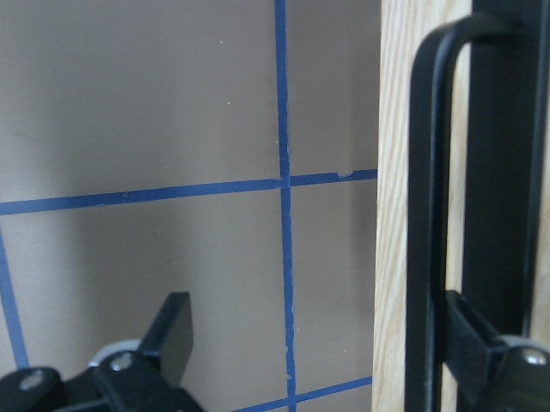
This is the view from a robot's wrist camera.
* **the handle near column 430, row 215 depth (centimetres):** 12.5
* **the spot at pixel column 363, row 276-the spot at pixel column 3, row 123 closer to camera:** spot at pixel column 3, row 123
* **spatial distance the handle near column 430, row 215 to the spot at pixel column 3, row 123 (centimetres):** 30.9
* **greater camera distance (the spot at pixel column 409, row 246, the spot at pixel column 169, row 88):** spot at pixel column 169, row 88
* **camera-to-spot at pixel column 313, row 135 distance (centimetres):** 36.7
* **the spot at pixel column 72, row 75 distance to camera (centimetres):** 30.0
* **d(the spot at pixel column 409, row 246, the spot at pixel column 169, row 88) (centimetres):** 25.4
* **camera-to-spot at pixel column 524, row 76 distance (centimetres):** 12.1
